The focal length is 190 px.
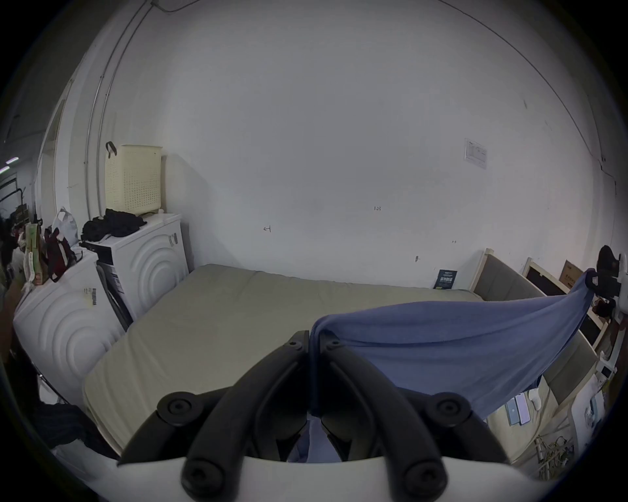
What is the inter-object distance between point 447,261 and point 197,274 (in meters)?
1.690

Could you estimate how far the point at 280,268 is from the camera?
1.222m

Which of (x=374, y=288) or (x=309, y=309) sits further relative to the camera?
(x=374, y=288)

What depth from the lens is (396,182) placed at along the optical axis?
96.4 centimetres

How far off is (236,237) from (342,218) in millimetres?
697

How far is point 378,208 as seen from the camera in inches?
40.55

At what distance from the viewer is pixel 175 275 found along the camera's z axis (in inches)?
39.49

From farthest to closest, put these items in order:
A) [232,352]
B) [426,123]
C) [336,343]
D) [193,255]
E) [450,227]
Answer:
[193,255]
[450,227]
[426,123]
[232,352]
[336,343]

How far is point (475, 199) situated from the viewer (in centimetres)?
92.9

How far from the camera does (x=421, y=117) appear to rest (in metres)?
0.793

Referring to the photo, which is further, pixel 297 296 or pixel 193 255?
pixel 193 255

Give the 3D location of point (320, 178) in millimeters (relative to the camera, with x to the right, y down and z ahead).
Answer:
(35, -412, 995)

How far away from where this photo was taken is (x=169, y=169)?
1.010m

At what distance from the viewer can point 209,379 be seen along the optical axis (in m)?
0.450

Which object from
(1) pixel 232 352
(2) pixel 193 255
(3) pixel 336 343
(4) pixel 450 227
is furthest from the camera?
(2) pixel 193 255

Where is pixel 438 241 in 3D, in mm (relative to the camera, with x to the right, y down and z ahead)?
(833, -67, 1067)

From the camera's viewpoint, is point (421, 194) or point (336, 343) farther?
point (421, 194)

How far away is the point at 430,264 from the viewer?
1130 millimetres

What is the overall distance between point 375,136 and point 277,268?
1020mm

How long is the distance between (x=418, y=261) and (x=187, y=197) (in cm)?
166.3

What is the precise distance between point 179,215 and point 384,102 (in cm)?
144.3

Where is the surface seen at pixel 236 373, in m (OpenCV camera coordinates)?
(-0.256, 0.405, 0.495)

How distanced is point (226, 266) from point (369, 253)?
938 mm
